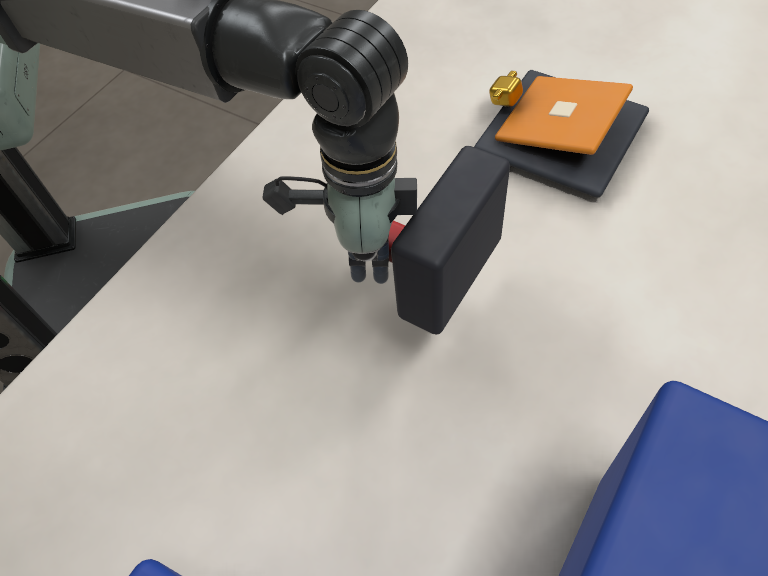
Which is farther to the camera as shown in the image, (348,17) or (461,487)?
(461,487)

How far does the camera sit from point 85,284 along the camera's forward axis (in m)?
1.533

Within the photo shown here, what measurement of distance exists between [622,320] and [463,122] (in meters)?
0.347

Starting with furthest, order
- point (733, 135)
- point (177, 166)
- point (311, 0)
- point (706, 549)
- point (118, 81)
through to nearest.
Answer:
point (311, 0) → point (118, 81) → point (177, 166) → point (733, 135) → point (706, 549)

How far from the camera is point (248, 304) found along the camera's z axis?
2.508 feet

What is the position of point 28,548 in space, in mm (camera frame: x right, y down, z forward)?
(-333, 244, 631)

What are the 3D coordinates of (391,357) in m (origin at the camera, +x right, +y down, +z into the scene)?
(0.008, 0.074, 0.715)

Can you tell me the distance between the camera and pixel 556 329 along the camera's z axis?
2.361ft

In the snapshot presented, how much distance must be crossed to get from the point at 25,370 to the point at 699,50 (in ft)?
3.150

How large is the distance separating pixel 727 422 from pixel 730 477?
0.036 meters

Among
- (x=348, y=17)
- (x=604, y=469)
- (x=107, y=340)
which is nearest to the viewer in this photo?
(x=348, y=17)

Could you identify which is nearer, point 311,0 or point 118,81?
point 118,81

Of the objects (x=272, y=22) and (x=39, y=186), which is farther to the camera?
(x=39, y=186)

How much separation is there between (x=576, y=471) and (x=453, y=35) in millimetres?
665

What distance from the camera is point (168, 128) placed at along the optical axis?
2181 mm

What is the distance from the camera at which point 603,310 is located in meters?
0.728

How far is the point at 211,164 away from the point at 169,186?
0.472 ft

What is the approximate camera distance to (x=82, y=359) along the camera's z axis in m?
0.740

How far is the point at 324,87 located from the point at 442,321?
26.7 cm

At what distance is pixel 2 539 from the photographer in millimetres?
638

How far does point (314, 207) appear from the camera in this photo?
2.746 feet

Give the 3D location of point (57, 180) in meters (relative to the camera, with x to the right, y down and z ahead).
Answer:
(-1.011, -0.333, 2.086)

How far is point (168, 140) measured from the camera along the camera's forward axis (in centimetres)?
215.0
